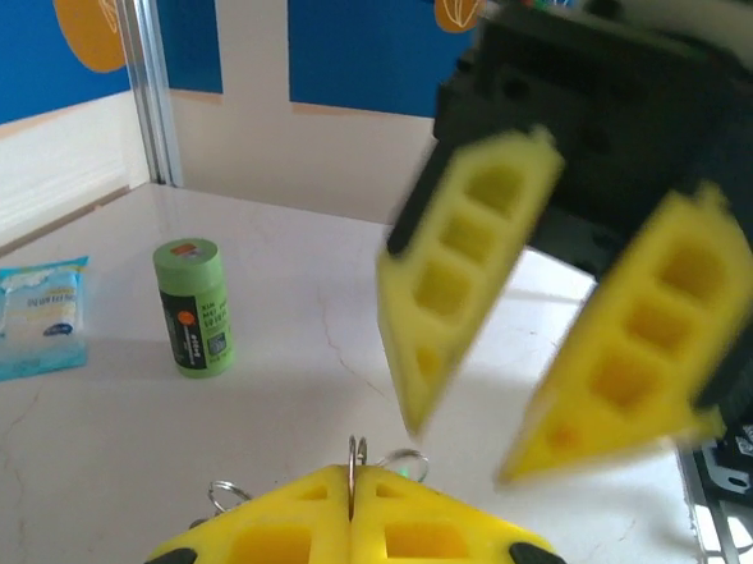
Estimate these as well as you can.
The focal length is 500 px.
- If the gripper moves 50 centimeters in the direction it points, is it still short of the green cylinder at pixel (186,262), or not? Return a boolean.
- false
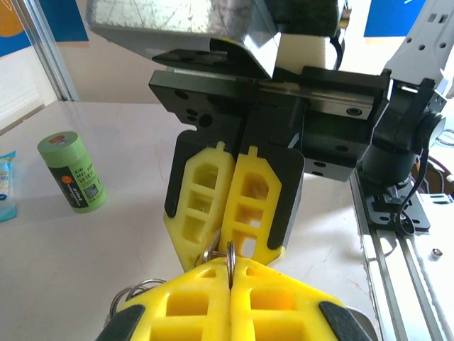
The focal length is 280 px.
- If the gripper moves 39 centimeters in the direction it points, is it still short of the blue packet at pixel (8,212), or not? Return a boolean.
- false
